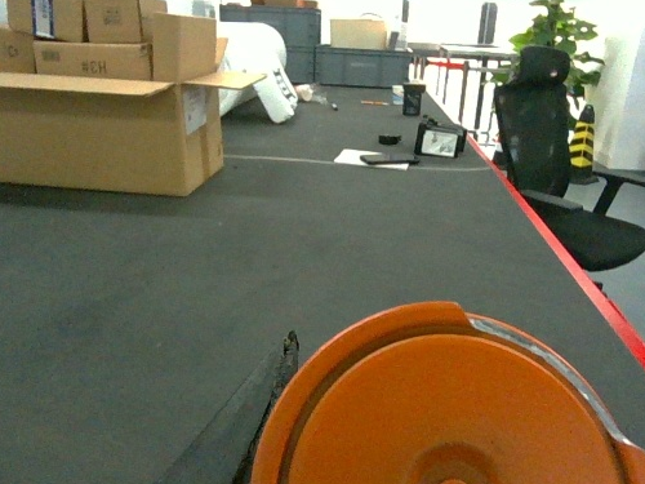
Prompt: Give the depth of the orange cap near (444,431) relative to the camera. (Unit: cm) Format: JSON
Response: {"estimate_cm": 6.5}

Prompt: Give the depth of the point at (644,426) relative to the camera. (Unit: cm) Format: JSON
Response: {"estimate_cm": 54.7}

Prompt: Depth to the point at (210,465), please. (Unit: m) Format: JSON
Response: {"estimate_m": 0.065}

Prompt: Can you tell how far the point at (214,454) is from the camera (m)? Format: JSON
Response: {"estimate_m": 0.067}

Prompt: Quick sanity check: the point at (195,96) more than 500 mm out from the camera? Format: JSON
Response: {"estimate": true}

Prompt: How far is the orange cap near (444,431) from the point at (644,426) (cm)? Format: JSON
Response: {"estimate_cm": 61.3}

